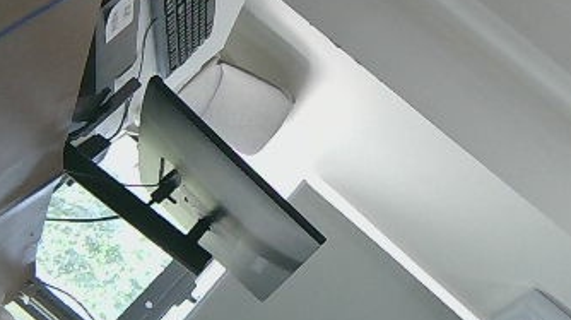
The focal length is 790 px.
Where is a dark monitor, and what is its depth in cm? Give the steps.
Location: (257, 237)
Endpoints: (140, 124), (291, 271)
Apparent span = √((291 - 140)² + (271 - 124)²) = 211 px
Actual span ≈ 30.8 cm
Depth = focal length · actual span / apparent span = 790 · 30.8 / 211 = 115.3 cm
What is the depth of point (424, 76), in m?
2.480
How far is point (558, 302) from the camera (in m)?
2.584
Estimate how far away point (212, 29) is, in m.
1.670
